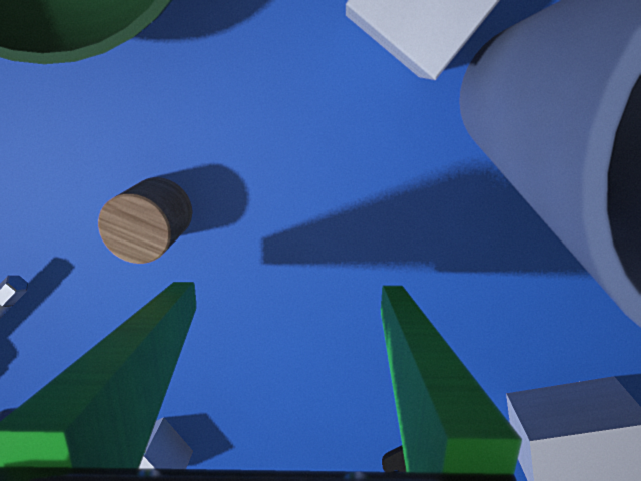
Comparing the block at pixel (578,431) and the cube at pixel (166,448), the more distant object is the cube.
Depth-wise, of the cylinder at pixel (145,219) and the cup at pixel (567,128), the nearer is the cup.
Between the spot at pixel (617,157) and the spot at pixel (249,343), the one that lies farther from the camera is the spot at pixel (249,343).
